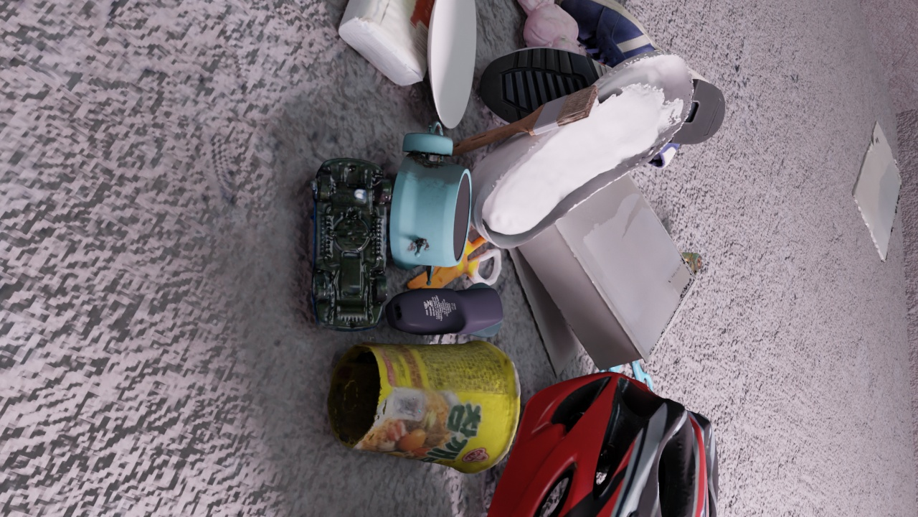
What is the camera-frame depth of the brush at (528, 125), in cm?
53.9
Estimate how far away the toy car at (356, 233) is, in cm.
45.4
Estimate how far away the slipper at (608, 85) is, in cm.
57.6
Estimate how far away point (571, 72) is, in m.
0.633
